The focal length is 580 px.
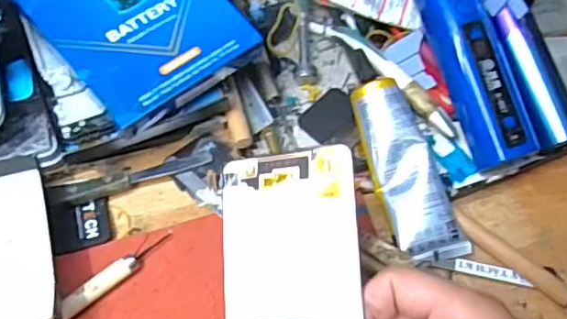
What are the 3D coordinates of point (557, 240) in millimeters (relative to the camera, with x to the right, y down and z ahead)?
(169, 50, 347)

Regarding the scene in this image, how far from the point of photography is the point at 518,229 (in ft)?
1.159

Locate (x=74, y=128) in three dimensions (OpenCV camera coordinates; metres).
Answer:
(-0.118, -0.017, 0.336)

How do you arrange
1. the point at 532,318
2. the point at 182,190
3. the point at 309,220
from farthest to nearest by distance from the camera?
the point at 182,190
the point at 532,318
the point at 309,220

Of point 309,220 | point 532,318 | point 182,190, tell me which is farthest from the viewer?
point 182,190

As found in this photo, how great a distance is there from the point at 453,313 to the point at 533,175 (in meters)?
0.165

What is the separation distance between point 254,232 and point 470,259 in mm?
140

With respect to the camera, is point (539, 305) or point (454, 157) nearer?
point (539, 305)

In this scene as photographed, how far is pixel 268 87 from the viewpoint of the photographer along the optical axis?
1.272 ft

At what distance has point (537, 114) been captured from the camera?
358 mm

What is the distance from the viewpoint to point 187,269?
337 millimetres

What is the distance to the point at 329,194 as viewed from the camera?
0.924 ft

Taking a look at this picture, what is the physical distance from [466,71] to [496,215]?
0.301 feet

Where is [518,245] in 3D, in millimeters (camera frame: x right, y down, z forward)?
(145, 53, 348)

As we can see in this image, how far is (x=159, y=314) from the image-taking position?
12.80 inches

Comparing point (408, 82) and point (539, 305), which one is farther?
point (408, 82)

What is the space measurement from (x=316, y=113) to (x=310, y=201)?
0.389ft

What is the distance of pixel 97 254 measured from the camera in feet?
1.122

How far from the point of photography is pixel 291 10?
0.415m

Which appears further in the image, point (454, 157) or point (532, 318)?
point (454, 157)

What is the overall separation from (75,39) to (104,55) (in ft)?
0.060

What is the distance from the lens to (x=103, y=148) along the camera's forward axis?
1.140 feet
